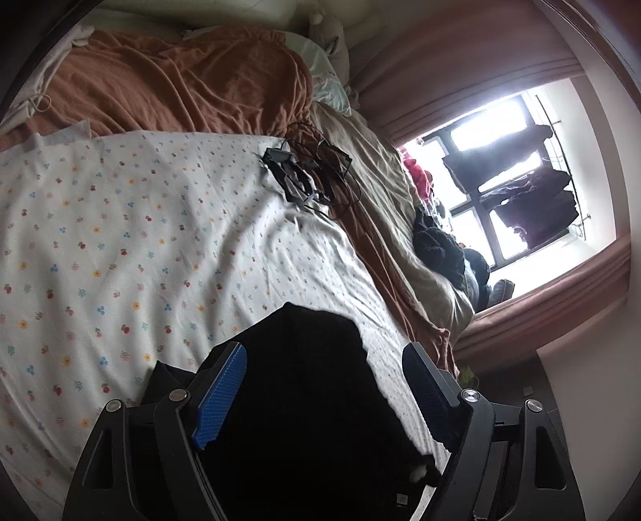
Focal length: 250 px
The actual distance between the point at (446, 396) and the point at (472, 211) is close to 252.7 centimeters.
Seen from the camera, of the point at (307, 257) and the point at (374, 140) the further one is the point at (374, 140).
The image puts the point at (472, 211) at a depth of 202.8 centimeters.
